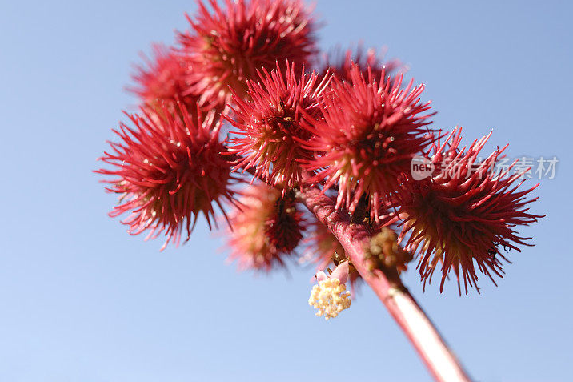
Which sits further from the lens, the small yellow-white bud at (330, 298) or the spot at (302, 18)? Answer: The spot at (302, 18).
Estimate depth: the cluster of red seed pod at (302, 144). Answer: Around 14.0 cm.
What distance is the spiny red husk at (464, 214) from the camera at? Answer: Around 13.9 cm.
